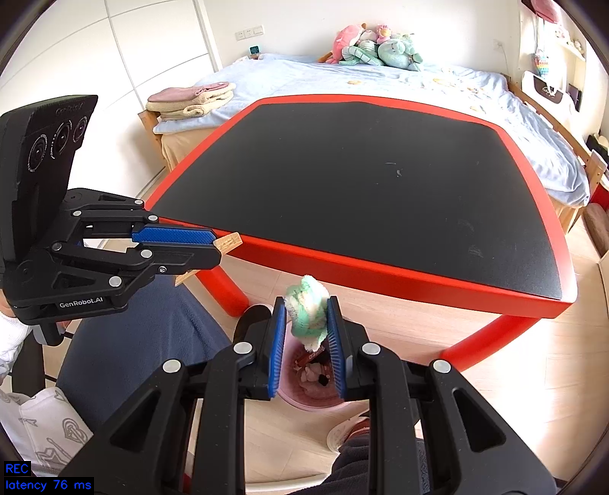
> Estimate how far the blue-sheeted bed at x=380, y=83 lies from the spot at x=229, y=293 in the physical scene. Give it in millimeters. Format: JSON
{"result_mm": 987}
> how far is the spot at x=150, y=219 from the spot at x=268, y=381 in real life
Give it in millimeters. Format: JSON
{"result_mm": 135}
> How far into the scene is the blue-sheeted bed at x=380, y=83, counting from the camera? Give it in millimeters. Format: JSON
{"result_mm": 775}
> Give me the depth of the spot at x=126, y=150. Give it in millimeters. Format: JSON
{"result_mm": 1083}
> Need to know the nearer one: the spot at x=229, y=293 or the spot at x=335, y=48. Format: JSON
{"result": "spot at x=229, y=293"}
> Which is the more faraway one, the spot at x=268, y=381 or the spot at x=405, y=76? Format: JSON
{"result": "spot at x=405, y=76"}
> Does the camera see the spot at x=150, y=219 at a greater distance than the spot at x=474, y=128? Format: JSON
{"result": false}
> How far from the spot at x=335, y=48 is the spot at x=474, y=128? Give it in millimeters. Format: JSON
{"result_mm": 1200}
